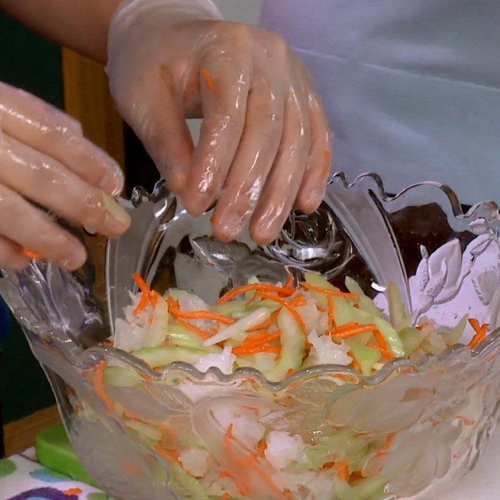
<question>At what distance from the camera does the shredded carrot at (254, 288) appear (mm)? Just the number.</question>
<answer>681</answer>
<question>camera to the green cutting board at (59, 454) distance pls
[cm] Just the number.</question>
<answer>63.6</answer>
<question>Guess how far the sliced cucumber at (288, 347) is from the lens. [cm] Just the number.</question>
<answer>59.0</answer>
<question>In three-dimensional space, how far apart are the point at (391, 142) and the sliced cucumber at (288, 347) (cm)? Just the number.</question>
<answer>42.0</answer>
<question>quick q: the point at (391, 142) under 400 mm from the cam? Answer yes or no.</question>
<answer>No</answer>
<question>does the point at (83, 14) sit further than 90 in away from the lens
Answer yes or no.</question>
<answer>No</answer>
